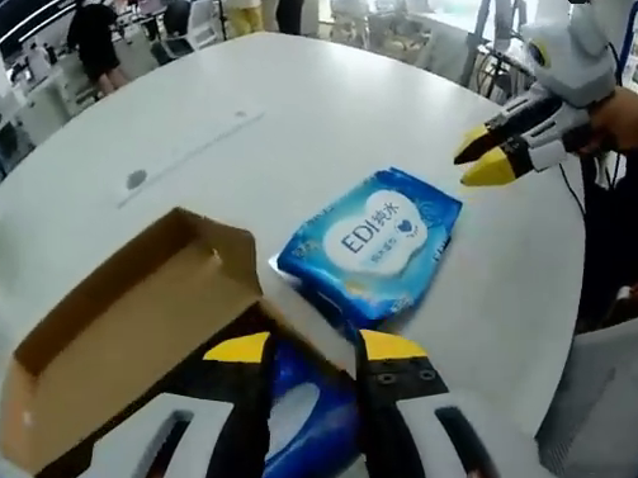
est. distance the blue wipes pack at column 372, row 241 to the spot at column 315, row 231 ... 52 mm
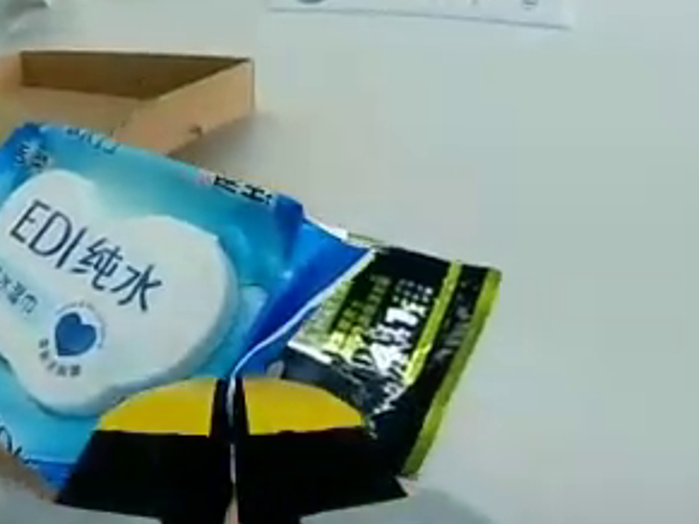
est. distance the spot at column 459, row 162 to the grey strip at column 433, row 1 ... 194 mm
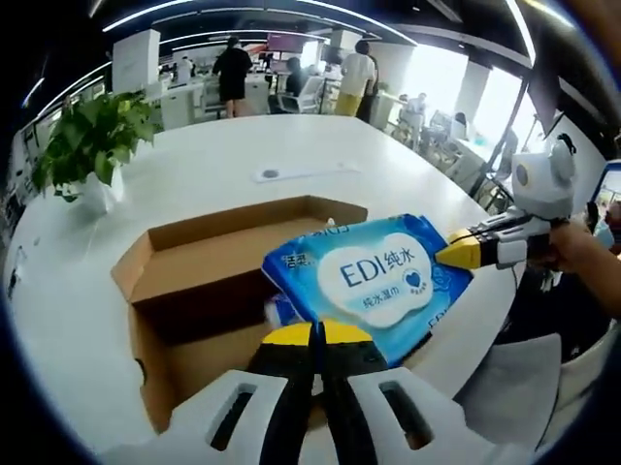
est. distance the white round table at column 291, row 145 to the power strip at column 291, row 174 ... 194 mm
